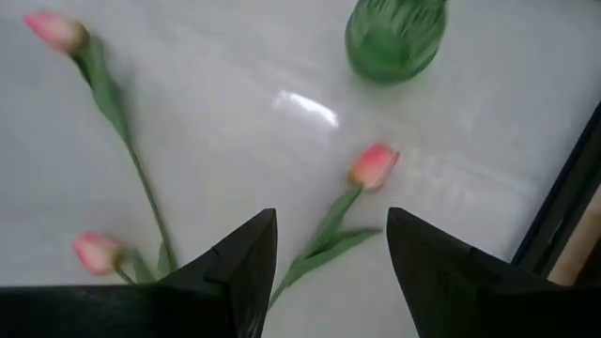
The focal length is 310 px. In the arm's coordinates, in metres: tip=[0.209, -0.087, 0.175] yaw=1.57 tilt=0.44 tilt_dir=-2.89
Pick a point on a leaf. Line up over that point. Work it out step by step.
Leaf: at (331, 222)
Where the gripper would land: (336, 203)
Gap right in the image: about -0.005 m
Gap up in the image: about -0.017 m
Image right, in the arm's axes = (cos(yaw), sin(yaw)) = (cos(1.57), sin(1.57)) = (0.001, 1.000)
Image up, in the arm's axes = (-sin(yaw), cos(yaw)) = (-1.000, 0.001)
Move = gap right * image right + gap up * image up = -0.005 * (0.001, 1.000) + (-0.017) * (-1.000, 0.001) = (0.017, -0.005) m
New position = tip + move = (0.209, -0.087) + (0.017, -0.005) = (0.226, -0.092) m
Distance to move = sqrt(0.017^2 + (-0.005)^2) = 0.018 m
Lined up to begin with (within 0.02 m)? 0.018 < 0.02, so yes
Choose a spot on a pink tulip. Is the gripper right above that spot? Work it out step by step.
Pink tulip: at (370, 170)
Where the gripper would land: (336, 203)
Gap right in the image: about 0.029 m
Gap up in the image: about 0.029 m
Image right, in the arm's axes = (cos(yaw), sin(yaw)) = (cos(1.57), sin(1.57)) = (0.001, 1.000)
Image up, in the arm's axes = (-sin(yaw), cos(yaw)) = (-1.000, 0.001)
Move = gap right * image right + gap up * image up = 0.029 * (0.001, 1.000) + 0.029 * (-1.000, 0.001) = (-0.029, 0.029) m
New position = tip + move = (0.209, -0.087) + (-0.029, 0.029) = (0.180, -0.058) m
Distance to move = sqrt((-0.029)^2 + 0.029^2) = 0.041 m
Lined up (within 0.02 m)? 0.041 >= 0.02, so no
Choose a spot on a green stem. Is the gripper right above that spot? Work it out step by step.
Green stem: at (132, 151)
Where the gripper would land: (336, 203)
Gap right in the image: about -0.208 m
Gap up in the image: about 0.051 m
Image right, in the arm's axes = (cos(yaw), sin(yaw)) = (cos(1.57), sin(1.57)) = (0.001, 1.000)
Image up, in the arm's axes = (-sin(yaw), cos(yaw)) = (-1.000, 0.001)
Move = gap right * image right + gap up * image up = -0.208 * (0.001, 1.000) + 0.051 * (-1.000, 0.001) = (-0.051, -0.208) m
New position = tip + move = (0.209, -0.087) + (-0.051, -0.208) = (0.158, -0.295) m
Distance to move = sqrt((-0.051)^2 + (-0.208)^2) = 0.214 m
Lined up (within 0.02 m)? 0.214 >= 0.02, so no
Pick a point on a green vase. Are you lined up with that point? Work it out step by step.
Green vase: at (395, 27)
Where the gripper would land: (336, 203)
Gap right in the image: about 0.040 m
Gap up in the image: about 0.118 m
Image right, in the arm's axes = (cos(yaw), sin(yaw)) = (cos(1.57), sin(1.57)) = (0.001, 1.000)
Image up, in the arm's axes = (-sin(yaw), cos(yaw)) = (-1.000, 0.001)
Move = gap right * image right + gap up * image up = 0.040 * (0.001, 1.000) + 0.118 * (-1.000, 0.001) = (-0.118, 0.040) m
New position = tip + move = (0.209, -0.087) + (-0.118, 0.040) = (0.091, -0.047) m
Distance to move = sqrt((-0.118)^2 + 0.040^2) = 0.125 m
Lined up (within 0.02 m)? 0.125 >= 0.02, so no
